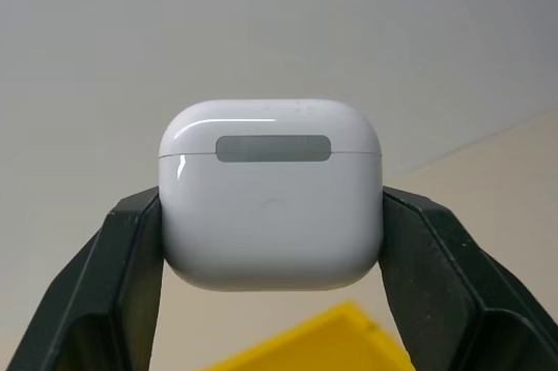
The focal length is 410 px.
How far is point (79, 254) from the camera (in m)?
0.068
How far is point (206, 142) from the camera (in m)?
0.089
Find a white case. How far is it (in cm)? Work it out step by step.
Pixel: (270, 196)
Edges: (159, 195), (382, 195)
Size in the image = 382 − 159 = 223 px
Real size ≈ 4.9 cm
Depth = focal length × real size / size in the image = 410 × 4.9 / 223 = 9.0 cm
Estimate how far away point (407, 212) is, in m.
0.081
